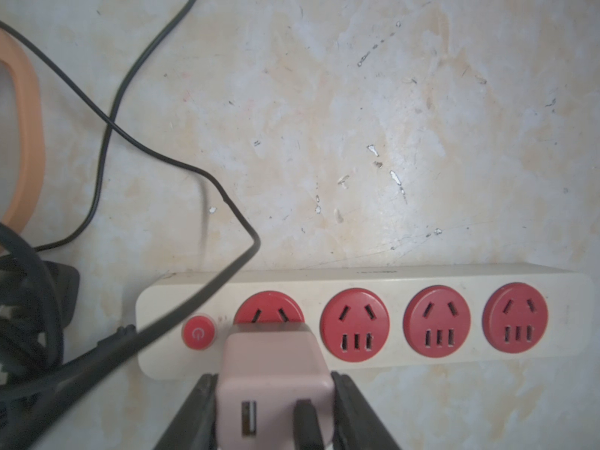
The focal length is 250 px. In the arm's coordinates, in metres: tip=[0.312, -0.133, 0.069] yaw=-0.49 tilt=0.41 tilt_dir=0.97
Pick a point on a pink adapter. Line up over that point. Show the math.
Pink adapter: at (273, 362)
Spot straight below the gripper: (268, 382)
Gap right in the image ≈ 0.002 m
Gap up in the image ≈ 0.010 m
Image right, in the arm's axes = (cos(yaw), sin(yaw)) = (cos(-0.49), sin(-0.49)) = (0.882, -0.471)
Image up, in the arm's axes = (-sin(yaw), cos(yaw)) = (0.471, 0.882)
Move = gap right · image right + gap up · image up = 0.002 · (0.882, -0.471) + 0.010 · (0.471, 0.882) = (0.006, 0.008) m
New position = tip + move = (0.312, -0.133) + (0.006, 0.008) = (0.318, -0.125) m
Length of the move = √(0.006² + 0.008²) = 0.010 m
Lined up to begin with (within 0.02 m)? 0.010 < 0.02, so yes
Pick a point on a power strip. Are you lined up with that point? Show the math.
Power strip: at (401, 278)
Spot straight below the gripper: (268, 382)
Gap right in the image ≈ 0.073 m
Gap up in the image ≈ 0.029 m
Image right, in the arm's axes = (cos(yaw), sin(yaw)) = (cos(-0.49), sin(-0.49)) = (0.882, -0.471)
Image up, in the arm's axes = (-sin(yaw), cos(yaw)) = (0.471, 0.882)
Move = gap right · image right + gap up · image up = 0.073 · (0.882, -0.471) + 0.029 · (0.471, 0.882) = (0.078, -0.009) m
New position = tip + move = (0.312, -0.133) + (0.078, -0.009) = (0.390, -0.142) m
Length of the move = √(0.078² + (-0.009)²) = 0.079 m
Lined up (within 0.02 m)? 0.079 ≥ 0.02, so no
